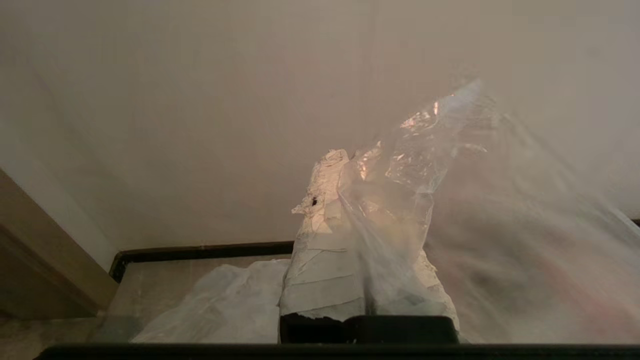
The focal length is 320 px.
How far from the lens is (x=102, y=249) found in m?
0.81

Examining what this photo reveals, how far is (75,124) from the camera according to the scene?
581mm

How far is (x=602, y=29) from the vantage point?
517 mm

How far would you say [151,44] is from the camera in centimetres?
48.9

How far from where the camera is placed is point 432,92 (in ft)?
1.88

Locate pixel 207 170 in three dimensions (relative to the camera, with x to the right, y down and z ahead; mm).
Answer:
(-237, -24, 675)

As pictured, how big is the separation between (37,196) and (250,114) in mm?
457

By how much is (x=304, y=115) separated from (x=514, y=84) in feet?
1.25

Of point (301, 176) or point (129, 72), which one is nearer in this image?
point (129, 72)

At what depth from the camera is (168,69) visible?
51.7 cm

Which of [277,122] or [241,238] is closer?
[277,122]

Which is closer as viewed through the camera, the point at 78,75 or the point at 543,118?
the point at 78,75

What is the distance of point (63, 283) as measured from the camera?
2.229 feet

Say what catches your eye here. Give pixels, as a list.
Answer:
- clear trash bag (450, 200)

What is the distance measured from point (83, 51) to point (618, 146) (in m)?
1.03

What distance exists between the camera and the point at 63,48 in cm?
48.6

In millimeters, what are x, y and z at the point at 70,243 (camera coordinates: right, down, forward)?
(-537, 131, 688)

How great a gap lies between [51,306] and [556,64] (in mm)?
1143
